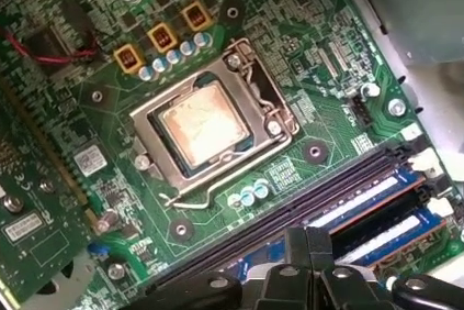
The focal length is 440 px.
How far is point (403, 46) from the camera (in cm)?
19.7
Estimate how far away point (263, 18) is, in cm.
20.0
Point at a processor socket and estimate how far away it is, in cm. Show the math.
Position in the image: (221, 121)
Endpoints: (149, 172), (275, 86)
Span in the image = sqrt((275 - 149)^2 + (172 - 86)^2) = 153 px
Actual span: about 7.2 cm
Distance from the camera = focal length * actual span / span in the image = 440 * 7.2 / 153 = 20.7 cm
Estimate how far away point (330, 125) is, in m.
0.205
